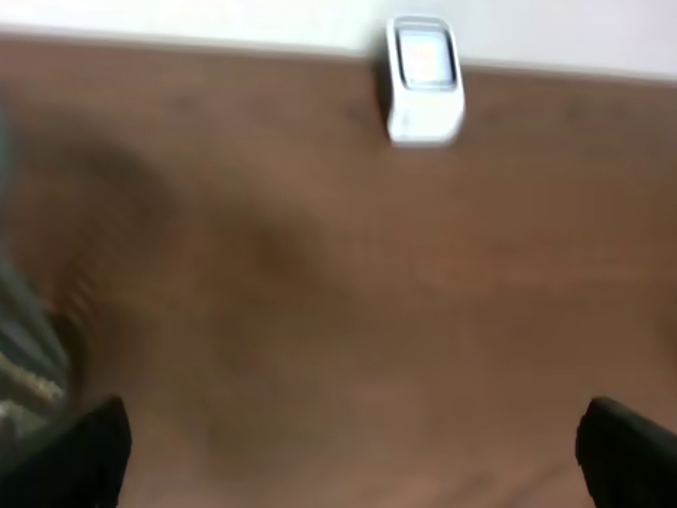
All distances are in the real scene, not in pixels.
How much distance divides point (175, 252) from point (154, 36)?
0.30 meters

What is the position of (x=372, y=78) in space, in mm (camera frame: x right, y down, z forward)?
(45, -231, 621)

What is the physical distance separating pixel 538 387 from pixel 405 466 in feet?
0.53

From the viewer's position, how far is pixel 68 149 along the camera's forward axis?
0.49 metres

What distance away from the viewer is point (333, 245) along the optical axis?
496 millimetres

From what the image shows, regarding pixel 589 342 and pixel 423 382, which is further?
pixel 589 342

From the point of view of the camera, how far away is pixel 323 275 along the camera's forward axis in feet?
1.57

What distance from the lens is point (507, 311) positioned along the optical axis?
0.49m

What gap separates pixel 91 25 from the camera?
1.832ft

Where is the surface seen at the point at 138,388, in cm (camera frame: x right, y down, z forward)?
(-16.9, 11.4, 39.9)

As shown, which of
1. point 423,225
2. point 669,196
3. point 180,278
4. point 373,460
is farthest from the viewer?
point 669,196

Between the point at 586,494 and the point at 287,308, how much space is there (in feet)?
1.07

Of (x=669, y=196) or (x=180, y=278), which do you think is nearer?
(x=180, y=278)

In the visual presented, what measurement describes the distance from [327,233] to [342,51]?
27.8 cm

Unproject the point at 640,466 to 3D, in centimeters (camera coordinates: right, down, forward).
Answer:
(4.7, 3.3, 7.0)

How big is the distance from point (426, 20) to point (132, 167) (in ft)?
1.29

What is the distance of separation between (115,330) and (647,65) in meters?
0.83

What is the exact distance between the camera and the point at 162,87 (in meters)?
0.55

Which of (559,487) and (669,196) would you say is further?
(669,196)

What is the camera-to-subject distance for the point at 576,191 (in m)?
0.59

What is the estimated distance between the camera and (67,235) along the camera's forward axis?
0.45 meters

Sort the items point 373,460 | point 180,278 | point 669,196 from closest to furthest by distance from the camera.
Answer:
point 373,460 < point 180,278 < point 669,196

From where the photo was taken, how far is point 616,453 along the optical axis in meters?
0.08
